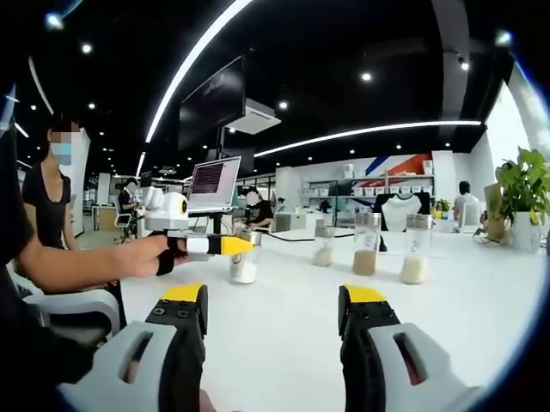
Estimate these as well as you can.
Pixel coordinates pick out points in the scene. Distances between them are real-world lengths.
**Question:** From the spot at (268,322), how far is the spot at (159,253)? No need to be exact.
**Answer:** Taking depth into account, the spot at (268,322) and the spot at (159,253) are 19 centimeters apart.

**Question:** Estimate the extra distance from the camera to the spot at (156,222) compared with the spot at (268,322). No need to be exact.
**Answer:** The offset in depth of the spot at (156,222) relative to the spot at (268,322) is 7 centimeters.

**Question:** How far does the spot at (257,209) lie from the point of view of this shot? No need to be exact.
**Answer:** As far as I can tell, the spot at (257,209) is 259 centimeters from the camera.

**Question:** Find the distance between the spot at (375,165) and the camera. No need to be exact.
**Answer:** In this image, the depth of the spot at (375,165) is roughly 473 centimeters.

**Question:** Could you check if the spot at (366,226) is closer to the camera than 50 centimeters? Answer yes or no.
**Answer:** Yes.

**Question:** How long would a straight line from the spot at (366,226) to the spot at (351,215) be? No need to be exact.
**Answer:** The direct distance between the spot at (366,226) and the spot at (351,215) works out to 402 centimeters.

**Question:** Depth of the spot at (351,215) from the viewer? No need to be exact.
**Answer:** From the lens, the spot at (351,215) is about 397 centimeters away.

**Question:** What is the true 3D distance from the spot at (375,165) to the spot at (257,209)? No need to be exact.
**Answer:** Between the spot at (375,165) and the spot at (257,209), the distance is 413 centimeters.

